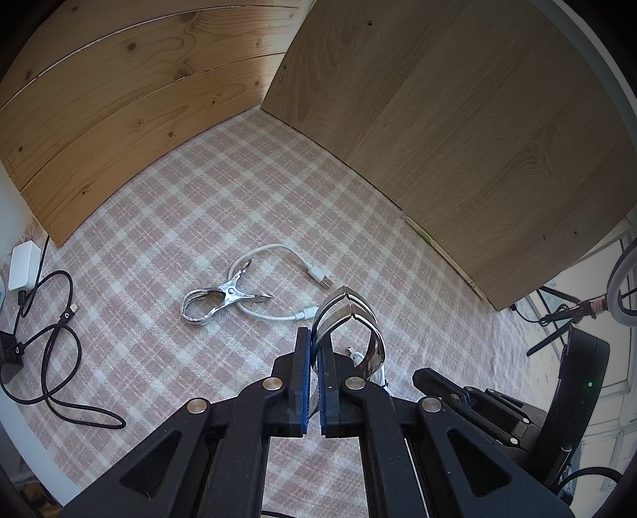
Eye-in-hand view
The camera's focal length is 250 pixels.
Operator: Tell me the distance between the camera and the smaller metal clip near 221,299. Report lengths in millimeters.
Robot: 248 mm from the camera.
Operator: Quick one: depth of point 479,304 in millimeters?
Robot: About 405 mm.
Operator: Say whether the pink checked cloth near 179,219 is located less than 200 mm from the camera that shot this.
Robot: No.
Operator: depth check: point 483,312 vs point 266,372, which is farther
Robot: Point 483,312 is more distant.
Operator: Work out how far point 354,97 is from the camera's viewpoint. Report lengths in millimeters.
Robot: Close to 318 mm.
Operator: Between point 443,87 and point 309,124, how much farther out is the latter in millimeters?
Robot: 134 mm more distance.
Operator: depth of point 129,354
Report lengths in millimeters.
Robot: About 187 mm from the camera.
